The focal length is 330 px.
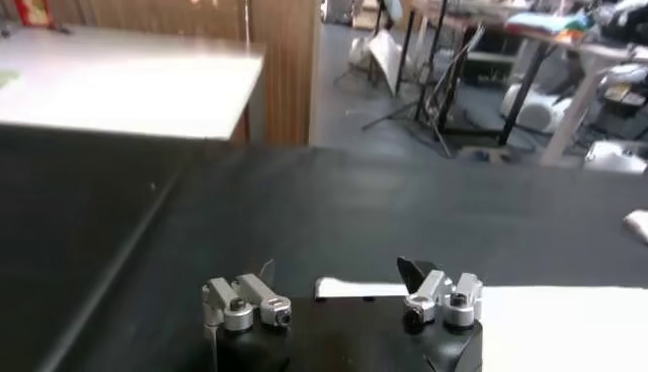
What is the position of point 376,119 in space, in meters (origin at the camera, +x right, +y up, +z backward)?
(0.389, 0.509, -2.511)

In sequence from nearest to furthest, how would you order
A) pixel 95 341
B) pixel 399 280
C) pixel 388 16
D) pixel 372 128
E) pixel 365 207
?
pixel 95 341 < pixel 399 280 < pixel 365 207 < pixel 372 128 < pixel 388 16

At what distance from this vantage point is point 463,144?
224.4 centimetres

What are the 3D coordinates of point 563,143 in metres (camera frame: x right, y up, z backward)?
(1.147, 0.212, -1.582)

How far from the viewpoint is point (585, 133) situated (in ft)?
8.575

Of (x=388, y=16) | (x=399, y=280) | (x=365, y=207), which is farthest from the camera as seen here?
(x=388, y=16)

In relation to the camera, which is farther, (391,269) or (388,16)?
(388,16)

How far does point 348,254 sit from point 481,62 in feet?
12.687

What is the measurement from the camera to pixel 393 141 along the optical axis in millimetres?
2251

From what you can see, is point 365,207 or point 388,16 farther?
point 388,16

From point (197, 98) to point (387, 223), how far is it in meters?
0.416

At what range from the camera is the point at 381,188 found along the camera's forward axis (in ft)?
1.260

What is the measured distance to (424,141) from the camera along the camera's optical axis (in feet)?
7.473

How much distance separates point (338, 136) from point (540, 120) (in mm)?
1570

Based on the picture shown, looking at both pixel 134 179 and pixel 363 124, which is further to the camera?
pixel 363 124

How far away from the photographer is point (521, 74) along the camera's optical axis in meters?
3.441

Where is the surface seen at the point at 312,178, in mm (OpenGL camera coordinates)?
(-14, 10, -389)

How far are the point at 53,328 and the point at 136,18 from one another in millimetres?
1046

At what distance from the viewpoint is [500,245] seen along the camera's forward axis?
32.7 cm

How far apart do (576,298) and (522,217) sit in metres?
0.103

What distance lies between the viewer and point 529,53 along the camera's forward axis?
3.348m

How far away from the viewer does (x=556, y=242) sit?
0.337m

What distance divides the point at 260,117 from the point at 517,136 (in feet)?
7.076
